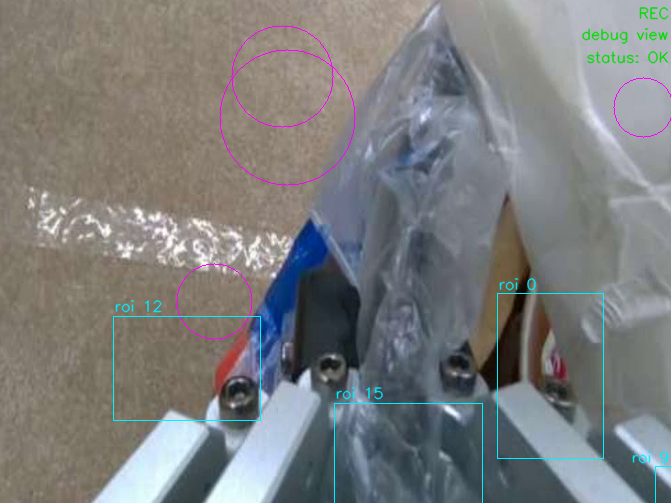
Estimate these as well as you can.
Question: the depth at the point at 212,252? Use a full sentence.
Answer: The z-distance from the camera to the point at 212,252 is 45.1 cm.

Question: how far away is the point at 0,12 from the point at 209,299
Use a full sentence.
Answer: The real-world distance between the point at 209,299 and the point at 0,12 is approximately 30.7 cm.

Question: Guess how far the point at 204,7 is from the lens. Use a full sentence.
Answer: The estimated depth of the point at 204,7 from the camera is 55.5 cm.

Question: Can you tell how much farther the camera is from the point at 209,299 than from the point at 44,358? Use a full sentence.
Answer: The camera's distance to the point at 209,299 is greater than its distance to the point at 44,358 by 7.5 cm.

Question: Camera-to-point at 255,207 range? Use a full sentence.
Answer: The point at 255,207 has a depth from the camera of 48.9 cm.

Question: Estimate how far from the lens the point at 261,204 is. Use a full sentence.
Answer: The z-distance from the camera to the point at 261,204 is 49.5 cm.

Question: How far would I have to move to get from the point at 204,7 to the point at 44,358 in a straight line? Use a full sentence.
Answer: Measured point to point, the point at 204,7 and the point at 44,358 are 36.1 cm apart.

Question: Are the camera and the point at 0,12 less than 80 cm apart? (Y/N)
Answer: Y.

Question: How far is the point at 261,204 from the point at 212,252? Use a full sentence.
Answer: The segment joining the point at 261,204 and the point at 212,252 has a length of 7.3 cm.

